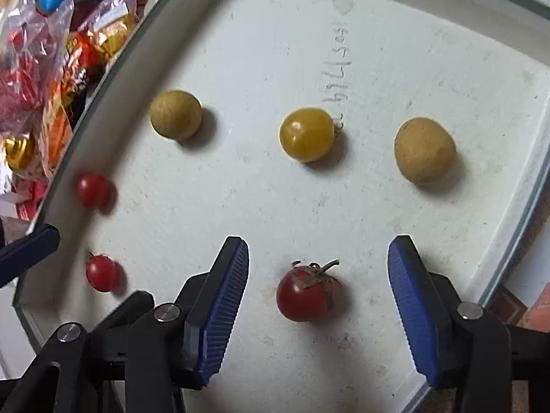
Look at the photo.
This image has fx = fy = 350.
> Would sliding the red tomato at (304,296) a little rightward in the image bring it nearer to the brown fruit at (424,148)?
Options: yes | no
yes
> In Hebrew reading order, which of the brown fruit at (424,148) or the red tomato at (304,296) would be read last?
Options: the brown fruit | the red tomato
the red tomato
